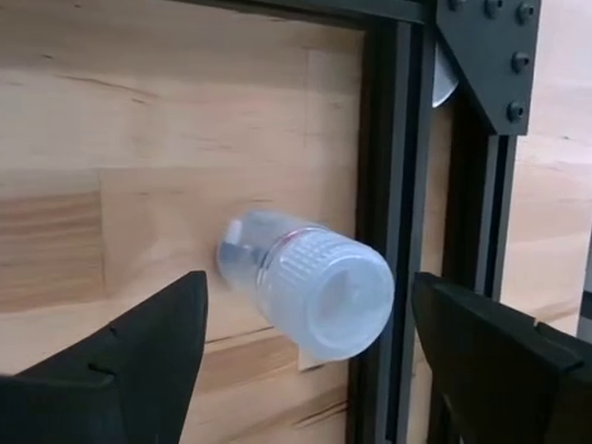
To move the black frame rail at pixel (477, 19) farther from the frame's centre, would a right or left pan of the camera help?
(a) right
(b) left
(b) left
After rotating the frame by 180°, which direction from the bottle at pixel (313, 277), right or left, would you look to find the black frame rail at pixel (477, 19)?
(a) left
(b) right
(a) left
